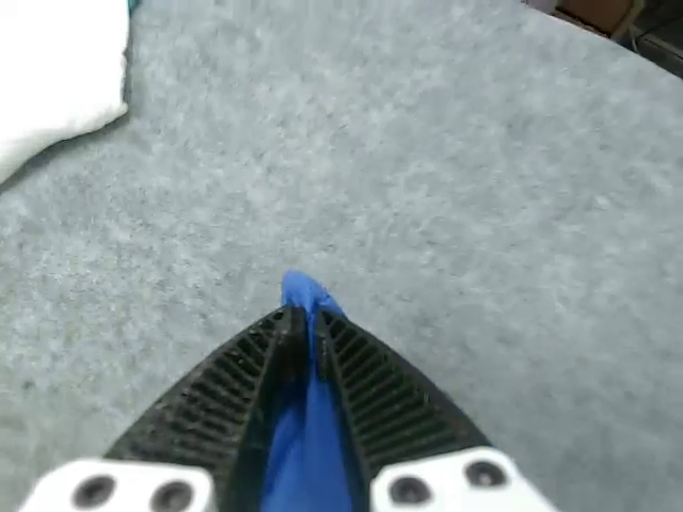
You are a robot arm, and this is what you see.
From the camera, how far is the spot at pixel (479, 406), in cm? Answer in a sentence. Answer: Looking through the camera, the spot at pixel (479, 406) is about 18.5 cm away.
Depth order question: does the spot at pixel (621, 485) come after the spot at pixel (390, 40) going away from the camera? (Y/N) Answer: N
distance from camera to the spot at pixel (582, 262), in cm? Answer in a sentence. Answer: The estimated depth of the spot at pixel (582, 262) from the camera is 20.2 cm.
